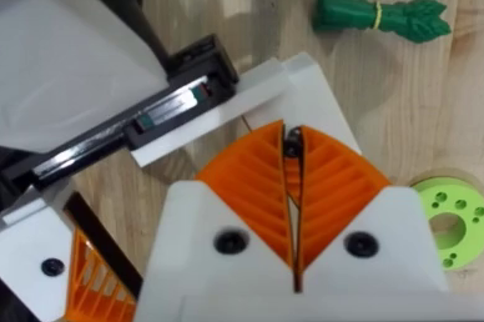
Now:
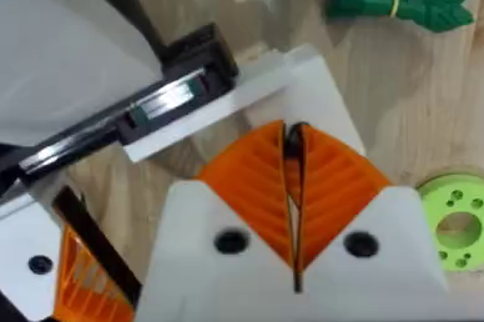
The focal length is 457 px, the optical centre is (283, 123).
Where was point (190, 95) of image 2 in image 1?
[193, 102]
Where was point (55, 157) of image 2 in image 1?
[67, 163]
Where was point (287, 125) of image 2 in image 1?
[286, 127]
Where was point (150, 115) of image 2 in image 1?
[156, 121]
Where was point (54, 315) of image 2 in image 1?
[65, 316]
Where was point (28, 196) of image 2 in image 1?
[40, 201]
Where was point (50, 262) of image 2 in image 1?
[62, 265]
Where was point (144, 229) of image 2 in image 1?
[138, 240]
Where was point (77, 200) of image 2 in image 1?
[87, 204]
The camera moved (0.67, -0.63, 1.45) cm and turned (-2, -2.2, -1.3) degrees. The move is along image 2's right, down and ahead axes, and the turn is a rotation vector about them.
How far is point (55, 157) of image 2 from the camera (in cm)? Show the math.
Match in image 1: (67, 163)
Lens distortion: small
With the camera's turn undone = (67, 163) rotated by (2, 2.2, 1.3) degrees = (88, 142)
Parallax in x = 88 - 55 = 33 px
Pixels from centre = 88 - 283 = -195 px
Depth = (focal length * move right - pixels from centre * move ahead) / parallax = (457 * 0.67 - (-195) * 1.45) / 33 = (306.19 - (-282.75)) / 33 = 588.94 / 33 = 17.8 cm
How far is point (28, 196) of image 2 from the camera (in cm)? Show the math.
Match in image 1: (40, 201)
Lens distortion: small
With the camera's turn undone = (40, 201) rotated by (2, 2.2, 1.3) degrees = (62, 178)
Parallax in x = 62 - 28 = 34 px
Pixels from centre = 62 - 283 = -221 px
Depth = (focal length * move right - pixels from centre * move ahead) / parallax = (457 * 0.67 - (-221) * 1.45) / 34 = (306.19 - (-320.45)) / 34 = 626.64 / 34 = 18.4 cm
